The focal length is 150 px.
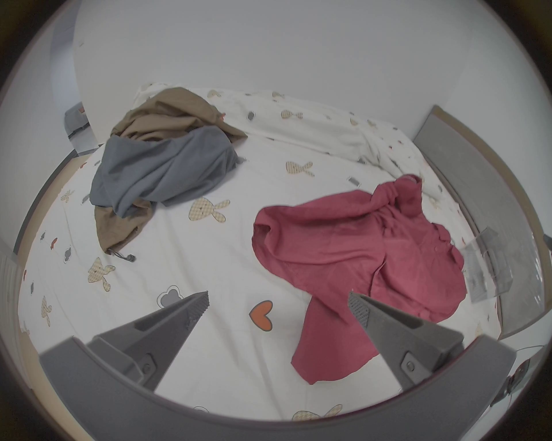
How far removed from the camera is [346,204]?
27.2 centimetres

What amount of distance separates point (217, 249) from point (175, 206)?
0.14 meters

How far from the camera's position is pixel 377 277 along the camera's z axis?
22.3 centimetres

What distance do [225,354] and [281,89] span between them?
1.11 m

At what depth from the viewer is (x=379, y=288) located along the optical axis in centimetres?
21.1

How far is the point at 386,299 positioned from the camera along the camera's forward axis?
0.660 feet

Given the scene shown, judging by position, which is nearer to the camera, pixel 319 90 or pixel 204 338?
pixel 204 338

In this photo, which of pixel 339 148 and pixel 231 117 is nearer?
pixel 339 148

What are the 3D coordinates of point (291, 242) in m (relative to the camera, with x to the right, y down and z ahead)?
(0.027, 0.034, 0.243)

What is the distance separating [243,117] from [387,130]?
0.85 metres

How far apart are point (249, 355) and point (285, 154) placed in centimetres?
48.0

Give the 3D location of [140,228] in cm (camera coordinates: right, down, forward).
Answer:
(-26.5, 1.5, 23.0)

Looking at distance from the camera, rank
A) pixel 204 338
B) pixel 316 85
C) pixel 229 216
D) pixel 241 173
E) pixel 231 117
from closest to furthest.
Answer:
pixel 204 338 < pixel 229 216 < pixel 241 173 < pixel 231 117 < pixel 316 85

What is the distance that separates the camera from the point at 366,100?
2.274 feet

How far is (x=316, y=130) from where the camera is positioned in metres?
0.47

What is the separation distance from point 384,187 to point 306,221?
0.792 feet

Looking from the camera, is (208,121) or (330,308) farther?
(208,121)

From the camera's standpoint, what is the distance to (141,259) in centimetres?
20.2

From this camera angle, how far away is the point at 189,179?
0.26 meters

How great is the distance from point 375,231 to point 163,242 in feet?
1.27

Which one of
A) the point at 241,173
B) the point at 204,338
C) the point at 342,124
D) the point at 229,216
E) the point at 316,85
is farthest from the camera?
the point at 316,85

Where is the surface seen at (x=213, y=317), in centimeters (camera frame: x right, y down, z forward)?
(-8.7, 13.4, 17.8)

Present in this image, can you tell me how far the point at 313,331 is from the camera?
0.544 feet
